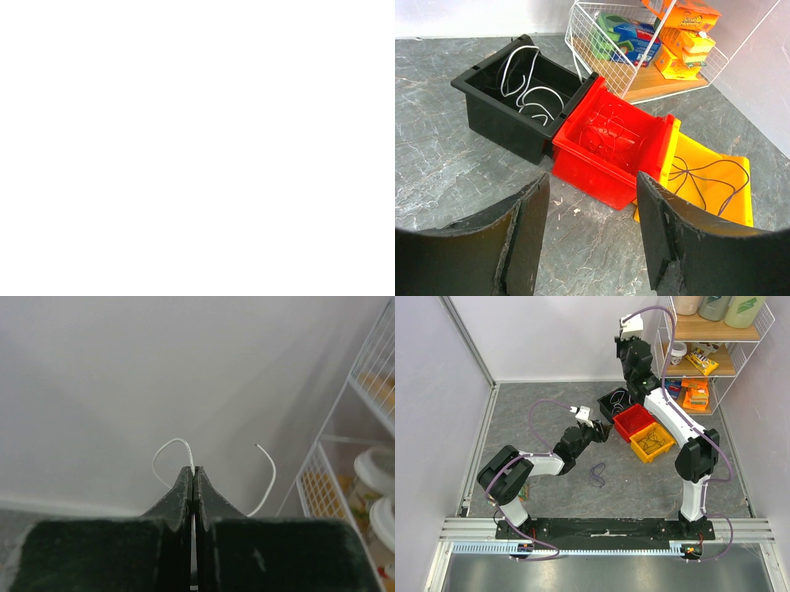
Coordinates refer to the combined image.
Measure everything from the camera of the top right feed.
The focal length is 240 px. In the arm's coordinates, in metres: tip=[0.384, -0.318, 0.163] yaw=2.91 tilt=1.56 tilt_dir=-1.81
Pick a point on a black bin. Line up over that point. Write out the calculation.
Black bin: at (499, 121)
Spot straight below the gripper: (551, 251)
Error right in the picture ≈ -0.081 m
Error up in the picture ≈ 0.117 m
Picture right, in the arm's axes = (cos(yaw), sin(yaw)) = (cos(2.91), sin(2.91)) = (-0.973, 0.230)
Picture up, in the arm's axes = (-sin(yaw), cos(yaw)) = (-0.230, -0.973)
Move = error right × picture right + error up × picture up = -0.081 × (-0.973, 0.230) + 0.117 × (-0.230, -0.973) = (0.052, -0.132) m
New position = tip + move = (0.384, -0.318) + (0.052, -0.132) = (0.436, -0.450) m
Distance to move = √(0.052² + (-0.132)²) = 0.142 m
Lined up before the move (within 0.02 m)? 0.142 ≥ 0.02, so no
